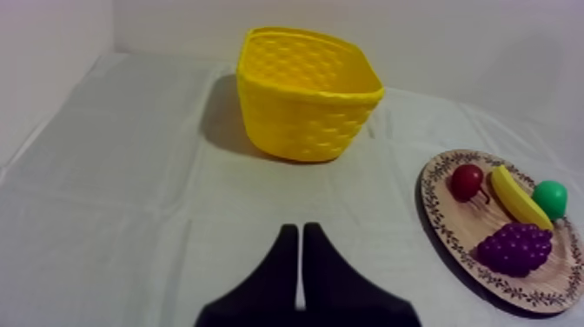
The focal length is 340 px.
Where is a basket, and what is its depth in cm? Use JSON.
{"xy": [308, 96], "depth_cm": 37.2}
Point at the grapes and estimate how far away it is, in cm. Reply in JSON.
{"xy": [514, 249], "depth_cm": 33.0}
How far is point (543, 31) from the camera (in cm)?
61.9
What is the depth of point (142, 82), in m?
0.555
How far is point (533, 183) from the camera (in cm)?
50.8
